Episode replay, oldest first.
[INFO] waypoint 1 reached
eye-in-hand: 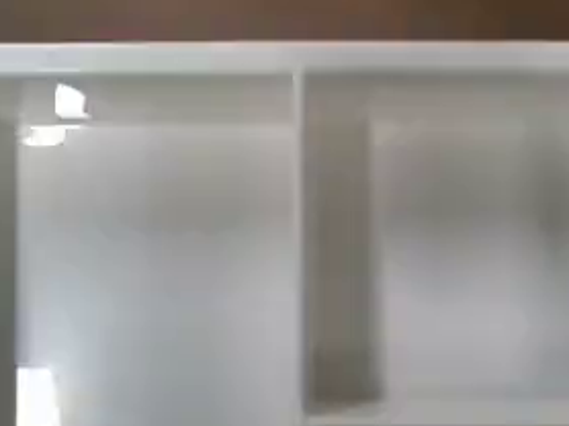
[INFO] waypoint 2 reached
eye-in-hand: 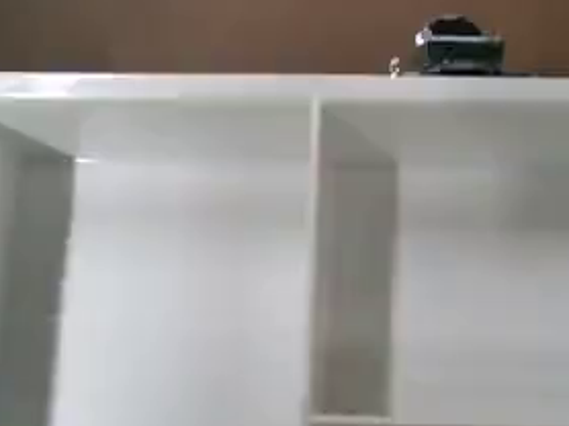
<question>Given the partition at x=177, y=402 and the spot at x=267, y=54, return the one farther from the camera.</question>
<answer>I'd go with the spot at x=267, y=54.</answer>
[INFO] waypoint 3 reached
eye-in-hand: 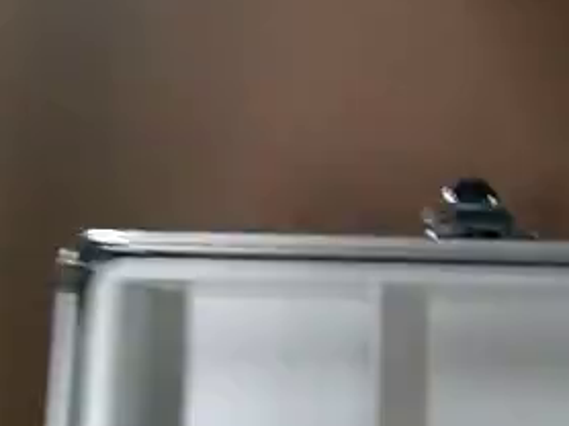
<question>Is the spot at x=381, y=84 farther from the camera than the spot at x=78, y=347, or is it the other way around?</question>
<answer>The spot at x=381, y=84, it's more distant.</answer>
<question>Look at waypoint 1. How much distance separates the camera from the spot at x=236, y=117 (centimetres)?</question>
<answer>Around 18.7cm.</answer>
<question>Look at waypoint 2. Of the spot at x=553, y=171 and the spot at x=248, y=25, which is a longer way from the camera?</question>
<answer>the spot at x=248, y=25</answer>
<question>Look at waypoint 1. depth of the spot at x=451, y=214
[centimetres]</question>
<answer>Its depth is about 18.8cm.</answer>
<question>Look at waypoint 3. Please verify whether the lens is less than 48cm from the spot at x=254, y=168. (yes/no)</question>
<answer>Yes.</answer>
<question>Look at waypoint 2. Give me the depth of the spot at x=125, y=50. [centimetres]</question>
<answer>Close to 30.9cm.</answer>
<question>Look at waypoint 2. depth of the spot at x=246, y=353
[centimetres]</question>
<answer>I'd estimate 18.8cm.</answer>
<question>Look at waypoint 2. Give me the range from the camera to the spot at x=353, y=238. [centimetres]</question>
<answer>Its depth is about 19.2cm.</answer>
